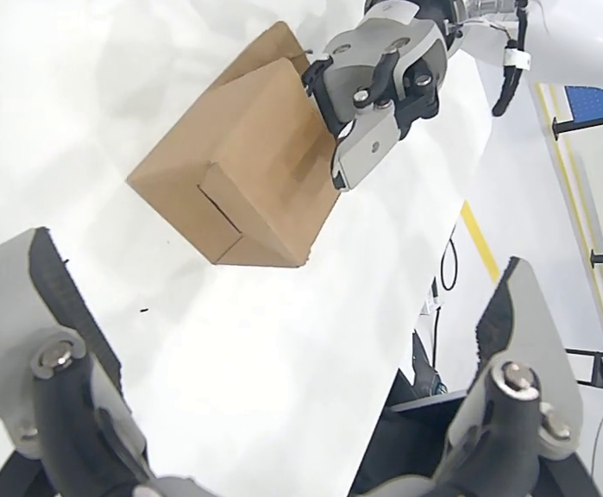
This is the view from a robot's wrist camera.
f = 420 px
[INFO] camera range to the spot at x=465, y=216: 77.5 in
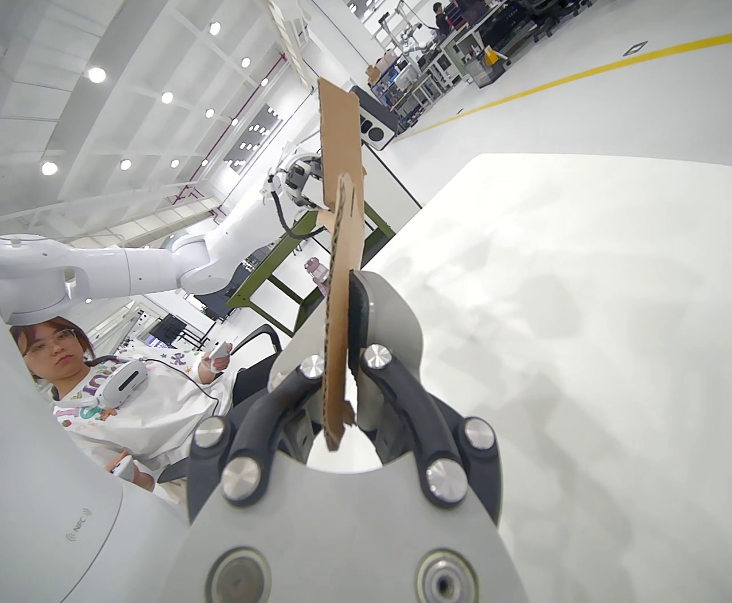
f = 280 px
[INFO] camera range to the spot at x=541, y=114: 62.1 in
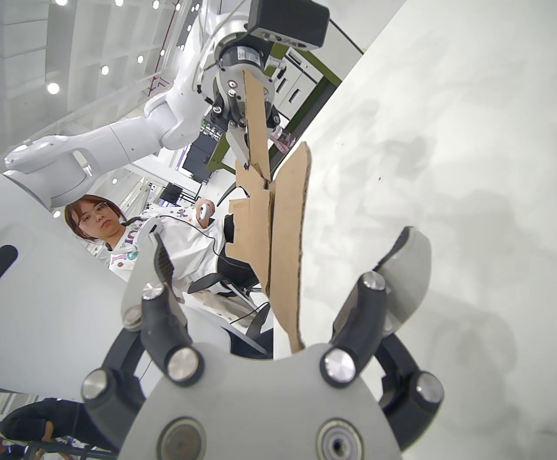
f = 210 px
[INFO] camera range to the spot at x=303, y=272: 14.4 in
